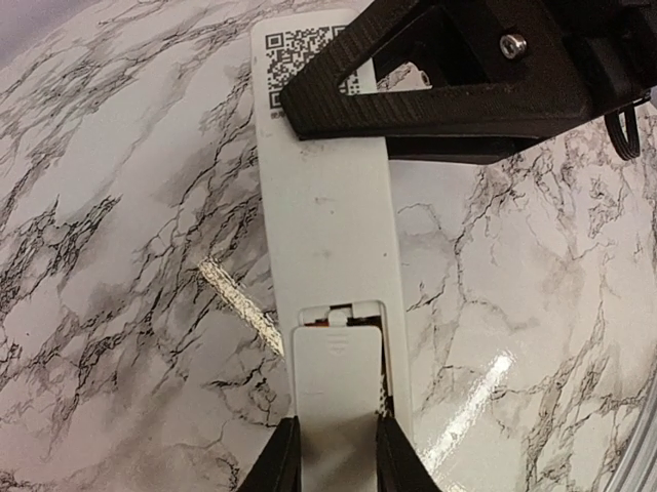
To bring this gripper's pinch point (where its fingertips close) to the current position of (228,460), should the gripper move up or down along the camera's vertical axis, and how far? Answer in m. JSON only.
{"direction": "down", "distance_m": 0.053}

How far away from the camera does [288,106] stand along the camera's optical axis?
84 millimetres

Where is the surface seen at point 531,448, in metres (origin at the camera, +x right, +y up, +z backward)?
(0.118, -0.117, -0.162)

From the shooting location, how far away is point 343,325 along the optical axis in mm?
92

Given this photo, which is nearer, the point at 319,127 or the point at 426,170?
the point at 319,127

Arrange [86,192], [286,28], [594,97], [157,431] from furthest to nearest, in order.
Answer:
1. [86,192]
2. [157,431]
3. [286,28]
4. [594,97]

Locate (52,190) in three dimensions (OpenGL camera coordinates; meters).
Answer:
(-0.207, 0.046, -0.194)

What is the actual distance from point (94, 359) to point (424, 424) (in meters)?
0.19

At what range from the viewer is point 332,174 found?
0.291 ft

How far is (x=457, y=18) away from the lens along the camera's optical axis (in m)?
0.08

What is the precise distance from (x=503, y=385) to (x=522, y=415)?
0.93 inches

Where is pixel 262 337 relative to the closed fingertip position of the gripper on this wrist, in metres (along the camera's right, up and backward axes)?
(-0.039, 0.009, -0.082)

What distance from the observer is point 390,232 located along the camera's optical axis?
8.9 centimetres

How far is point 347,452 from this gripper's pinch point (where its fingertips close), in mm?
7

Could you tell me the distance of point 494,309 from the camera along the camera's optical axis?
7.54 inches

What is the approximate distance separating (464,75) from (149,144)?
20.8 centimetres

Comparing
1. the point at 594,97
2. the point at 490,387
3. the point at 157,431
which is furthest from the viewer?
the point at 490,387

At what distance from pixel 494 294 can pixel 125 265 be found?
0.22 metres

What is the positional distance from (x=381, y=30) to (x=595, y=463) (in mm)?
271

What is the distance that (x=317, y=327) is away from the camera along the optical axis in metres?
0.09

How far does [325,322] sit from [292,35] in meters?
0.08

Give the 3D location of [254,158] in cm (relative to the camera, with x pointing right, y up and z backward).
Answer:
(-5.2, 6.1, -21.4)

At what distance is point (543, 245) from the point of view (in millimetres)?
211

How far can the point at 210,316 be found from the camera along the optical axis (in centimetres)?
17.7

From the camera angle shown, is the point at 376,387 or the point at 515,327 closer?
the point at 376,387

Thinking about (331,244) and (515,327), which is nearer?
(331,244)

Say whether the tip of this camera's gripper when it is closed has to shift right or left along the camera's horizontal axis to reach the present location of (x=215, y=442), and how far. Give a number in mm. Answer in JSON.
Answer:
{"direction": "left", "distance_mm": 63}
